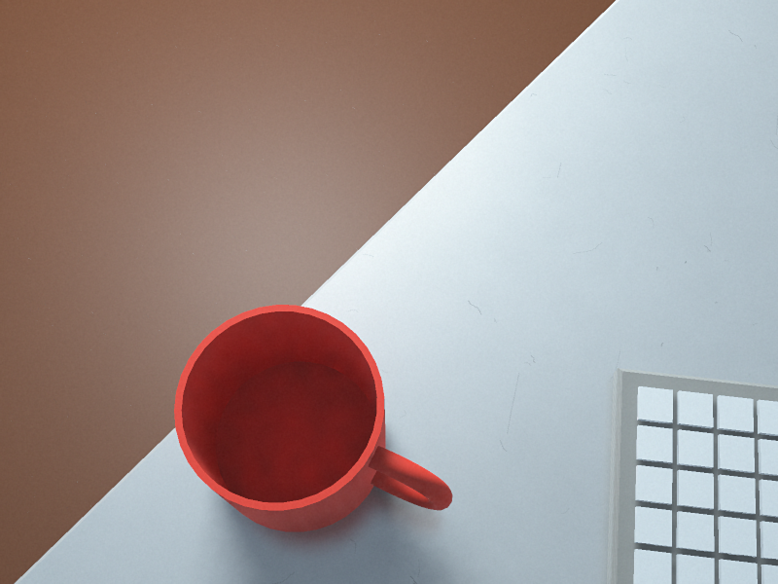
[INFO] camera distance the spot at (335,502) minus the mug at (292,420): -6.4 cm
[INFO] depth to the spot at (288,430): 44.3 cm
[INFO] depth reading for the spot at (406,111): 137.8 cm
